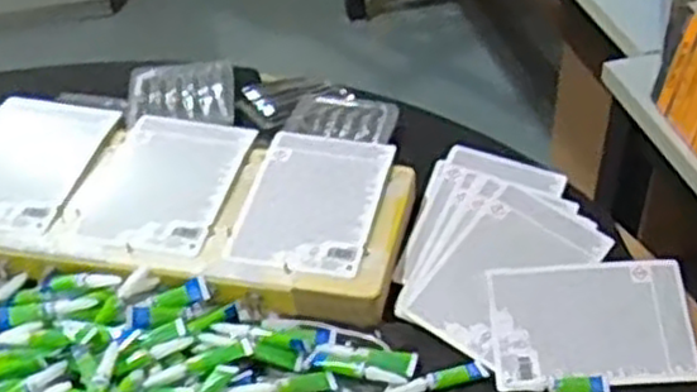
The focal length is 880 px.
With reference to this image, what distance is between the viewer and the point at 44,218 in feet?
2.635

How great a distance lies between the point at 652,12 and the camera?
3.800ft

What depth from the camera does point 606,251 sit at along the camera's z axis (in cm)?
75.4

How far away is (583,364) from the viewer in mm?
692

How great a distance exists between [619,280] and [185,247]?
1.215 feet

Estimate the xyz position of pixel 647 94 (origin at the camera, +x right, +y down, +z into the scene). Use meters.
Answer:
(0.332, -0.114, 0.959)

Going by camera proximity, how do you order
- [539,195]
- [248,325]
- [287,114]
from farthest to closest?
[287,114]
[539,195]
[248,325]

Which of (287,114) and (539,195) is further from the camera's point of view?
(287,114)

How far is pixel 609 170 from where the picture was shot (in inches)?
41.52

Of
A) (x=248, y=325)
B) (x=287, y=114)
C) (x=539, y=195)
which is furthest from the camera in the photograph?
(x=287, y=114)

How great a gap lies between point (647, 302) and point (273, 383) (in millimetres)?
316

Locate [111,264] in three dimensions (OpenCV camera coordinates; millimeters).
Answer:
(-191, 59, 754)

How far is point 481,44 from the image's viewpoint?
245.6 cm

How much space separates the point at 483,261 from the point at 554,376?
0.405 ft

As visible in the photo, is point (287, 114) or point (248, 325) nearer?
point (248, 325)

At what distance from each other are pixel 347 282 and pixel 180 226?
0.512 ft

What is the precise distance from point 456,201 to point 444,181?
3.1cm

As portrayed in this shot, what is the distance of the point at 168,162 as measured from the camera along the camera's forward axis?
2.786 feet

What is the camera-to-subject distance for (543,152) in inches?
84.05

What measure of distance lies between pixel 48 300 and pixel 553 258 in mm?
421

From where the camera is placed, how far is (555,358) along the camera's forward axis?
696mm

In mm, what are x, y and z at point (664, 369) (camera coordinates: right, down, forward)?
(257, 141, 679)
